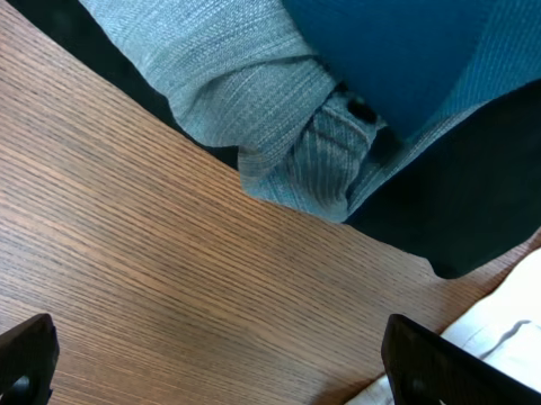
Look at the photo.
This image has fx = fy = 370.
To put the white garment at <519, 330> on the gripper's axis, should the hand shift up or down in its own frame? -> down
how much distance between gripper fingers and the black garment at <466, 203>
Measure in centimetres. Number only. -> 10.9
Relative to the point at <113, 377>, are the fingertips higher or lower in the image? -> higher
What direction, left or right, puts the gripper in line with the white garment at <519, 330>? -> right
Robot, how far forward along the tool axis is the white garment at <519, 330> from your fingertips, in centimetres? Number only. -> 8.1
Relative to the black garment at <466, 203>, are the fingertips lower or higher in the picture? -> lower
